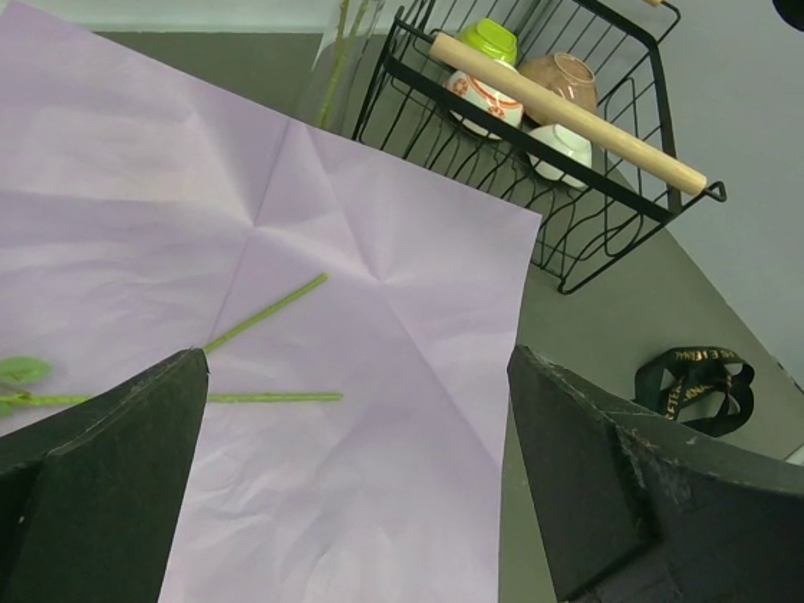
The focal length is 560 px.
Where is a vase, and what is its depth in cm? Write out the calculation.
Pixel: (323, 101)
Edges: (320, 43), (362, 57)
Size in the image = √((362 − 320)² + (57 − 43)²) = 44 px
Actual size ≈ 3.7 cm
Depth = focal length × actual size / size in the image = 560 × 3.7 / 44 = 47.1 cm
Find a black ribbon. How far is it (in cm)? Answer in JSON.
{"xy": [699, 371], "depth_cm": 61.0}
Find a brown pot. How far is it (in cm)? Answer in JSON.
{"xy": [563, 73], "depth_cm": 75.5}
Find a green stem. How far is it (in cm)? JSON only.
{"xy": [320, 280], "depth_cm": 51.8}
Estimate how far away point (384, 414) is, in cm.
46.8
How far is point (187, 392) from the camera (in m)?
0.135
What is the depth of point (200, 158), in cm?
51.0
